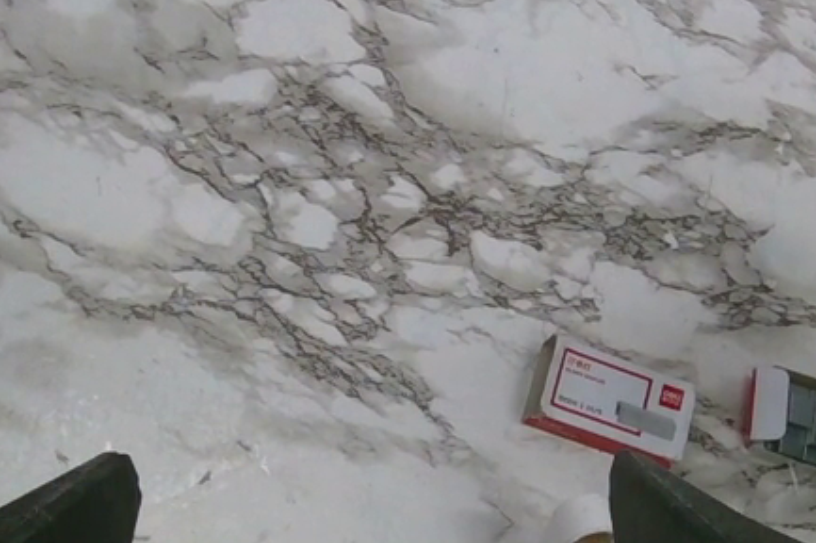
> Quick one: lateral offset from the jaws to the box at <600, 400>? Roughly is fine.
right: 0.09 meters
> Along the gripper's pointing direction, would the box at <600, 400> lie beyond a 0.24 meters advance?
no
